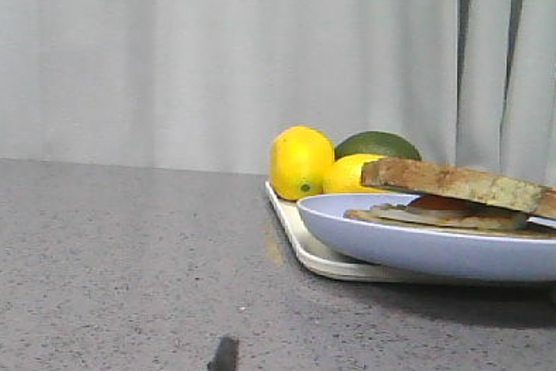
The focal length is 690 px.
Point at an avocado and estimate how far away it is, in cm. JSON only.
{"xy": [378, 143], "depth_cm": 63.9}
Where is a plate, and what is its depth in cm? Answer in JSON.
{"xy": [463, 248], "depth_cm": 38.9}
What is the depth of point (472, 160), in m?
0.785
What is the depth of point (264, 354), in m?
0.356
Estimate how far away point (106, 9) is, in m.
0.711
